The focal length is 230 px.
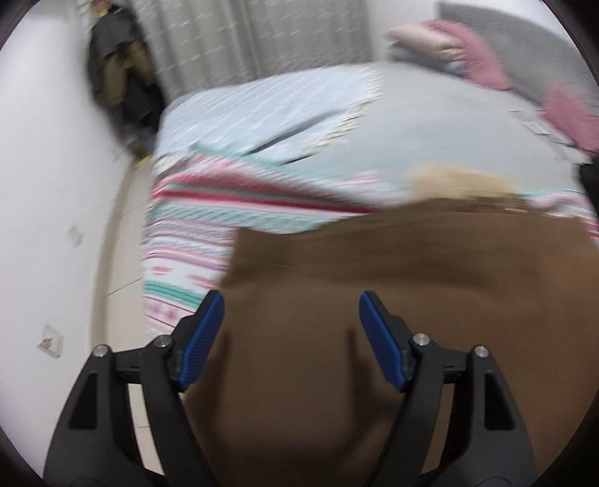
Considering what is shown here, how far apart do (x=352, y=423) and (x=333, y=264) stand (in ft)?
0.359

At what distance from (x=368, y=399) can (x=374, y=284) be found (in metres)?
0.077

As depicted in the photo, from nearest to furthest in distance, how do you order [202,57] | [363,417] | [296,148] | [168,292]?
[363,417] < [168,292] < [296,148] < [202,57]

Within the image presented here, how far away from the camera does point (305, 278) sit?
0.163 meters

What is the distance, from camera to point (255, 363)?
0.123 metres

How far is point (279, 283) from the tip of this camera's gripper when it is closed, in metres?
0.033

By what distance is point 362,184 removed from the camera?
0.262 m

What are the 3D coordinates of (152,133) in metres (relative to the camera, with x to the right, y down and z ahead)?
(-1.097, -0.825, 1.461)

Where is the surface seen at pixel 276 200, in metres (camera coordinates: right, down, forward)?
(-0.017, -0.045, 0.278)

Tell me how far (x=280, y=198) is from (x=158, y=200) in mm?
227

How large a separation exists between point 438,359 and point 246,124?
0.601 metres

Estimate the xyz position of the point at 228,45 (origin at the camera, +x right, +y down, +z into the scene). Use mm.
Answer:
(-500, -1545, 1329)

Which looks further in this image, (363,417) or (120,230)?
(120,230)

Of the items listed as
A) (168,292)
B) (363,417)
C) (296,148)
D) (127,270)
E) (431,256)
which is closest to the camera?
(363,417)

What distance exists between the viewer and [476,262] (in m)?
0.128

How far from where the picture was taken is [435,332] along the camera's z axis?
0.369 feet

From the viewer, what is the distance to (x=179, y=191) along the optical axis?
0.346 meters

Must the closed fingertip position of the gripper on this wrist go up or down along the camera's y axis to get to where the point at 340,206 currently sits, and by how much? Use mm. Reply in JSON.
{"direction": "up", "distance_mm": 69}

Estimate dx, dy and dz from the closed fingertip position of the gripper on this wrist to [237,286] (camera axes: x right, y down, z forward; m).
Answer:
(-0.039, 0.001, 0.034)

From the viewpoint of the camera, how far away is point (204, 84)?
1.490 m

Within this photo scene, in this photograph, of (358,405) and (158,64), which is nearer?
(358,405)

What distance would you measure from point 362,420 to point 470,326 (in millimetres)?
88

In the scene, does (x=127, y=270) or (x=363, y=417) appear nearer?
(x=363, y=417)

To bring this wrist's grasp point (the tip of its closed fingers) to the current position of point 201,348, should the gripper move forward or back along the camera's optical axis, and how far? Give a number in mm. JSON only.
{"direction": "back", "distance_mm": 51}

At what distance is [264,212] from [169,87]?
174.9 cm

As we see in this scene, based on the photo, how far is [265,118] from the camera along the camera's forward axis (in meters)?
0.537

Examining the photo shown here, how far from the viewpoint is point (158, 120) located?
1.418 metres
